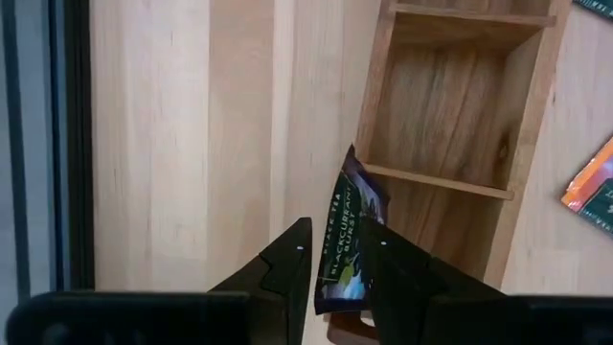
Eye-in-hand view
Suppose the packet at (588, 196) is moved to where the dark sachet at (360, 200) now sits. Which way does it go in the image, left or right?
left
Reading the scene left to right like a line of text, which comes first, the dark sachet at (360, 200) or the packet at (588, 196)?
the dark sachet
Bucketing x into two bins where bin 0 is the left half, which does the wooden tray at (465, 56) fall in, column 1 or column 0?
column 1
